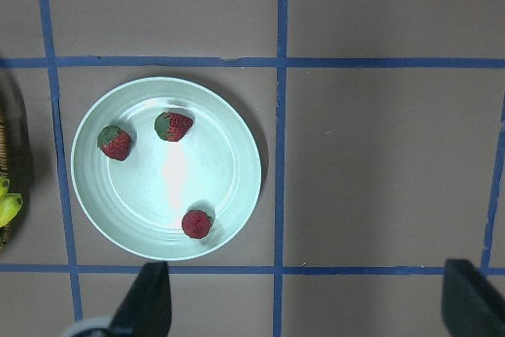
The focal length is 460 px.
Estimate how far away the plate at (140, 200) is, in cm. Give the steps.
True span ≈ 19.6 cm
Edges: (71, 168), (260, 168)
Span in pixels = 260 − 71 = 189 px
Depth = focal length × true span ÷ span in pixels = 460 × 19.6 ÷ 189 = 47.7 cm
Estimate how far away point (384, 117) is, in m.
0.481
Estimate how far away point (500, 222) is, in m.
0.512
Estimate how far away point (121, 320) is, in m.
0.110
